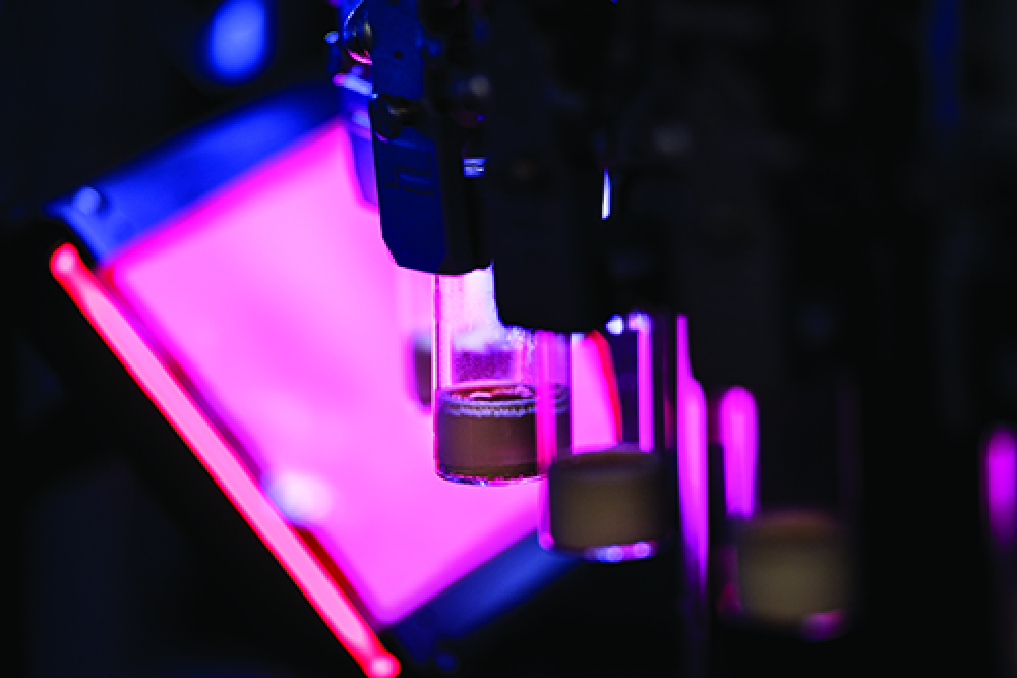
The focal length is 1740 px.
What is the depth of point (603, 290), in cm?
23.8
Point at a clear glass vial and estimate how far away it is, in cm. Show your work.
Pixel: (495, 389)
Edges: (466, 273), (517, 481)
Apparent span = sqrt((517 - 466)**2 + (481 - 273)**2) = 214 px
Physical span ~ 3.6 cm
Depth = focal length * physical span / apparent span = 1740 * 3.6 / 214 = 29.3 cm
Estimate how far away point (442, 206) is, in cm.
26.8
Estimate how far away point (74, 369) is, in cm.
38.4
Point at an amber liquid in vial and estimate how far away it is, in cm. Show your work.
Pixel: (493, 432)
Edges: (436, 442), (568, 418)
Apparent span = sqrt((568 - 436)**2 + (442 - 418)**2) = 134 px
Physical span ~ 2.2 cm
Depth = focal length * physical span / apparent span = 1740 * 2.2 / 134 = 28.6 cm
